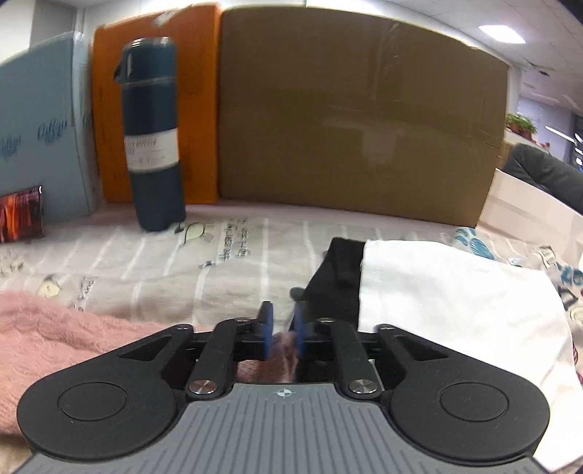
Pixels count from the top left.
(1) Would you say the point at 400,129 sits under 20 cm away from the camera?
[1] Yes [2] No
Solution: 2
(2) Could you estimate how far the point at 126,142 is from the camera?
[1] 15.9 cm [2] 39.8 cm [3] 10.0 cm [4] 25.1 cm
Solution: 4
(3) Compute the depth of the point at 394,97 in camera coordinates.
[1] 81.0 cm [2] 28.6 cm [3] 48.2 cm
Solution: 2
(4) Is the point at 385,170 or the point at 110,256 the nearer one?
[1] the point at 110,256 [2] the point at 385,170
Solution: 1
(5) Measure the point at 385,170 to the point at 400,129, straight line.
[1] 3.0 cm [2] 6.0 cm
Solution: 2
